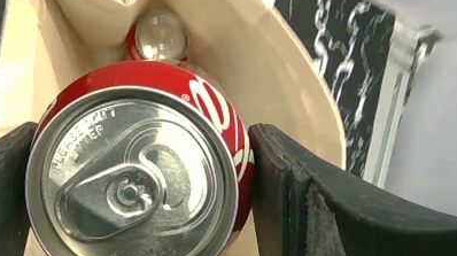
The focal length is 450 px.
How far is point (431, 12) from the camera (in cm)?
66.2
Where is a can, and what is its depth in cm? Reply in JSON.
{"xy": [139, 176], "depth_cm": 11.2}
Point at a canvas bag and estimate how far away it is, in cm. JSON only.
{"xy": [64, 24], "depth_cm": 34.3}
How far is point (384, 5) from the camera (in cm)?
67.3
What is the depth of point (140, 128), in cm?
11.3
